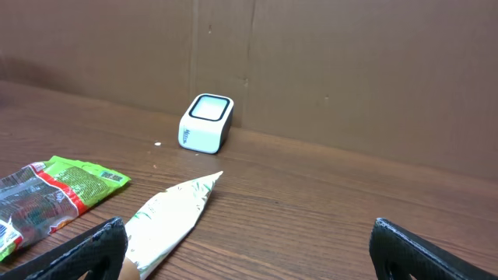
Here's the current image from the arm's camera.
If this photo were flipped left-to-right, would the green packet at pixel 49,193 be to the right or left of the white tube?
Right.
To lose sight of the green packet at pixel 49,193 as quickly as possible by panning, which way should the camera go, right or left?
Right.
